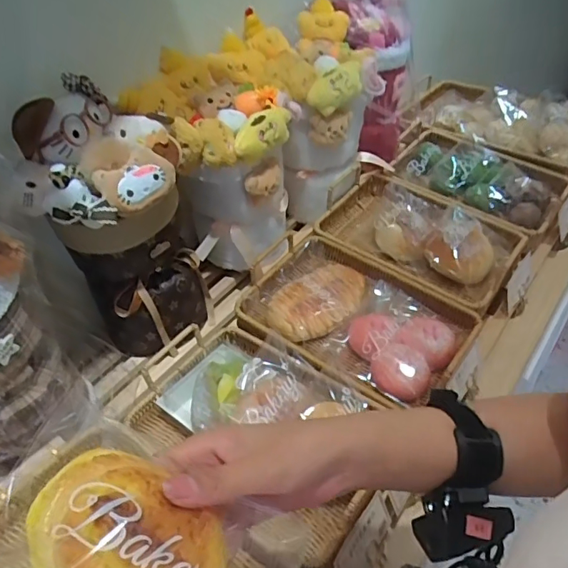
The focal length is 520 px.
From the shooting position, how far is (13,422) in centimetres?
54.5

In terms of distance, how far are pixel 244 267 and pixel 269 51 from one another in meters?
0.347

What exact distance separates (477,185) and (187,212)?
51.2 cm

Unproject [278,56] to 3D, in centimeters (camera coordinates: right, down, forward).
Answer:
(-0.8, -35.7, 82.5)

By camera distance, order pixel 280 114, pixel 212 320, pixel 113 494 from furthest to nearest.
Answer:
pixel 212 320 → pixel 280 114 → pixel 113 494

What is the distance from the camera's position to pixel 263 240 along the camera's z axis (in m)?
0.811

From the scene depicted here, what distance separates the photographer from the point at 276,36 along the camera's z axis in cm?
86.0

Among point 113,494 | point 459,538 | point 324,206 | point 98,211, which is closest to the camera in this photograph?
point 113,494

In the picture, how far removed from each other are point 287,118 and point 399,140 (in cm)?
39.7

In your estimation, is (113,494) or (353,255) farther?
(353,255)

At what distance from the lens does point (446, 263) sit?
753mm

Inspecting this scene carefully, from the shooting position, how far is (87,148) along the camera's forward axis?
587 millimetres

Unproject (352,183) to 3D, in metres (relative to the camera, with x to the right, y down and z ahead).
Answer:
(0.119, -0.172, 0.895)

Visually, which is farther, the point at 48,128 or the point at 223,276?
the point at 223,276

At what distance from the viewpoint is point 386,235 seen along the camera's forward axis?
0.813 meters

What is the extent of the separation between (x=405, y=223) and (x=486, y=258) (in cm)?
13.5

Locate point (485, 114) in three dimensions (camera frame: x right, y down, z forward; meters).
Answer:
(0.427, -0.357, 1.093)

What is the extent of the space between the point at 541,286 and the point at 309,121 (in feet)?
1.591

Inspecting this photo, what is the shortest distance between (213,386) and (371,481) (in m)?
0.347

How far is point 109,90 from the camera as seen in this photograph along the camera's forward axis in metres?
0.709

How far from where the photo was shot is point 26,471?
54.2 cm

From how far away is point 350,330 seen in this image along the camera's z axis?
68.4 centimetres
